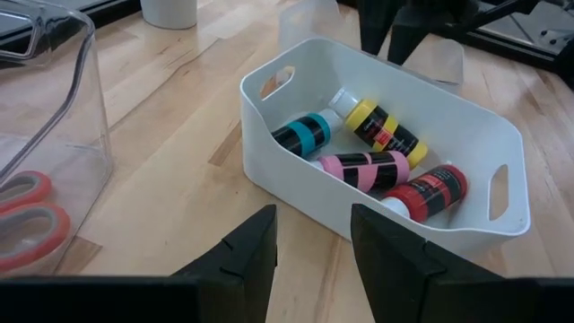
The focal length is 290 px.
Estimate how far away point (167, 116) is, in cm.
27.9
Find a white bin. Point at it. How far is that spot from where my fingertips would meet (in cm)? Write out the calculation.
Where the fingertips would meet: at (316, 215), depth ≈ 11.0 cm
White bin: at (471, 137), depth ≈ 25.0 cm
Ahead = object depth − fingertip depth = 25.0 − 11.0 = 14.0 cm
Right of the fingertips ≈ 14.8 cm
Down from the fingertips ≈ -4.2 cm
Distance = √(ahead² + right² + down²) = √(14.0² + 14.8² + (-4.2)²) = 20.8 cm
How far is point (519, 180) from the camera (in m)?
0.188
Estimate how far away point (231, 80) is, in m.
0.341
